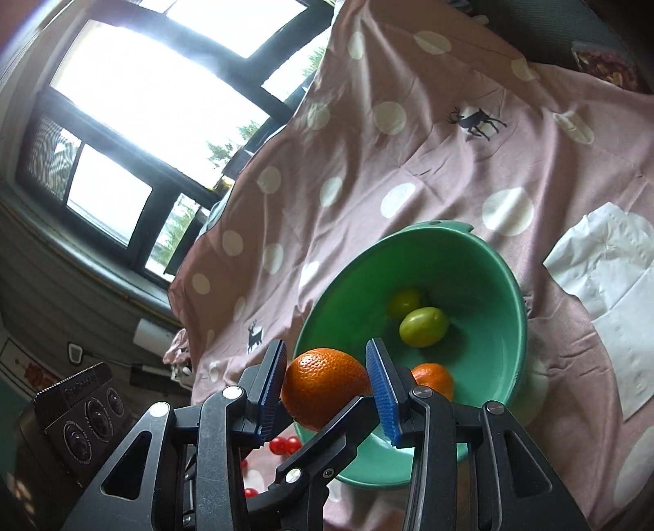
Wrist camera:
What is the distance between pixel column 490, row 124 and the small orange at column 435, row 378, measured point to point in inches?
Answer: 14.5 inches.
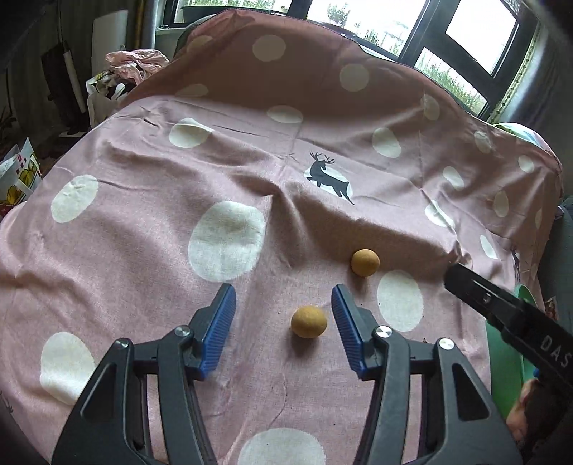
What is the distance between pixel column 473, row 238 and the pink dotted cloth at column 143, row 214, measured point to point in inches?
Answer: 20.5 inches.
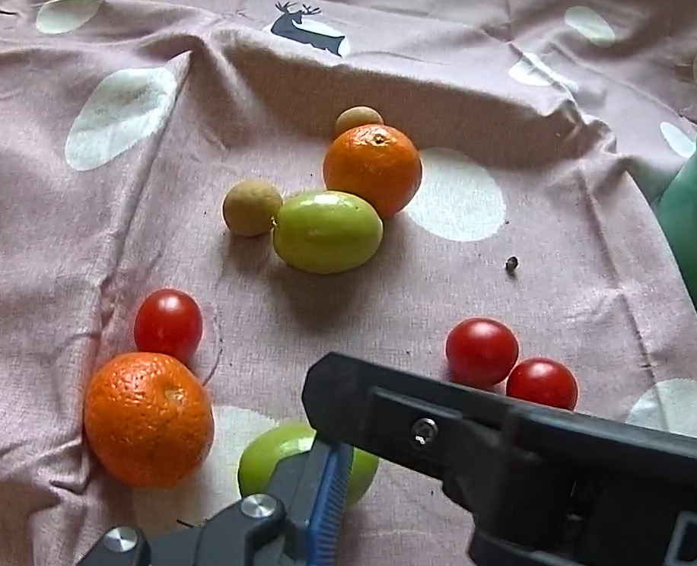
What is the distance between the tomato at column 168, row 326 and the larger green fruit at column 327, row 230, measured point to point in inches?
Answer: 2.8 inches.
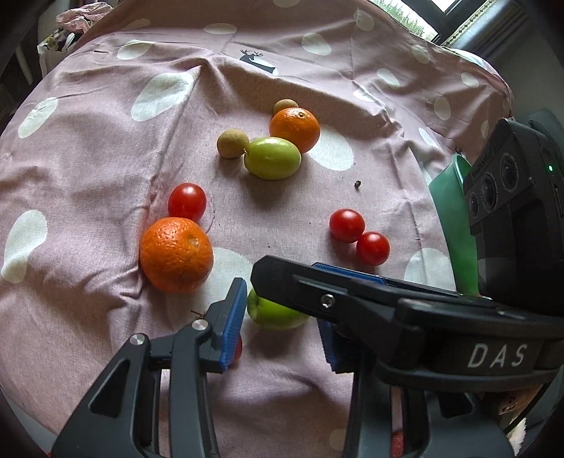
What is the distance between the dimpled orange at column 176, row 254 and the smooth green fruit at column 273, row 314, measured point to point in inches?
Answer: 2.2 inches.
